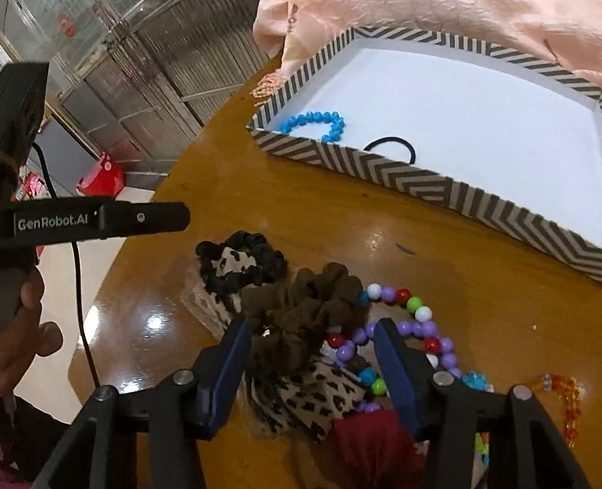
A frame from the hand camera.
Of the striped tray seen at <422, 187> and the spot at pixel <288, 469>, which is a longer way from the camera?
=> the striped tray seen at <422, 187>
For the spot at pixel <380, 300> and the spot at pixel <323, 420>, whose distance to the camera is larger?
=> the spot at pixel <380, 300>
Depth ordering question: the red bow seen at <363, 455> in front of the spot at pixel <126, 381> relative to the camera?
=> yes
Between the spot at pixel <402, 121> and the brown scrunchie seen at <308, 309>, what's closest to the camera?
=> the brown scrunchie seen at <308, 309>
